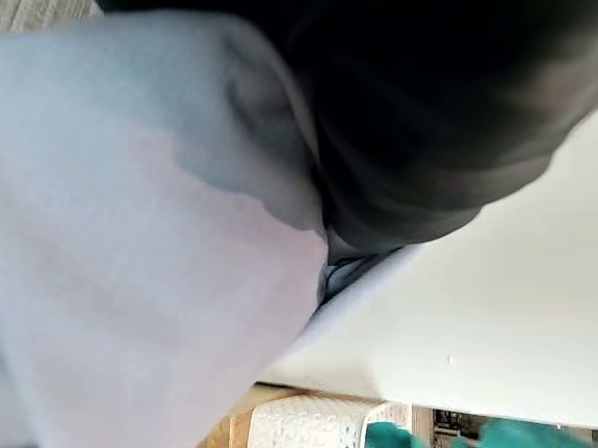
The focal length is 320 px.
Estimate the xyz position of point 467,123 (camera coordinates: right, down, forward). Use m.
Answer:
(0.029, -0.017, 0.056)

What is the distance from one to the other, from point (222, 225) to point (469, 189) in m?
0.054

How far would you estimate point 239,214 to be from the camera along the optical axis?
7.5 cm

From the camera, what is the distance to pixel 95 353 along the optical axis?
7.1 centimetres

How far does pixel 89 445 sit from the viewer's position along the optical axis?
3.04 inches

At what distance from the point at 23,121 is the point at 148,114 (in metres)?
0.021

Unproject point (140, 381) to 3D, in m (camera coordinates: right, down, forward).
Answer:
(-0.037, 0.037, 0.076)

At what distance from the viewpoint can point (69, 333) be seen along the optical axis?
6.9 centimetres

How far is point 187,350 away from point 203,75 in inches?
2.42

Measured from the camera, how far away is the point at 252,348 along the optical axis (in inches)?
3.50

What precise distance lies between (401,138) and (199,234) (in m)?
0.046

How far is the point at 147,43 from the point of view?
0.066 m

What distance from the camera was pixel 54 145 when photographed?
0.064 metres

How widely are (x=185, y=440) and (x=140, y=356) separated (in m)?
0.035

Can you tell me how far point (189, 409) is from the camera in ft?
0.282

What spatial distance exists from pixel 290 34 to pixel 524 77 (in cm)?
4.1

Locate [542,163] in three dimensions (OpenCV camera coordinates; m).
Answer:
(0.049, -0.012, 0.065)

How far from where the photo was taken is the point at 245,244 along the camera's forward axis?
3.03 inches

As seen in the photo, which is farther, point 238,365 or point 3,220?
point 238,365
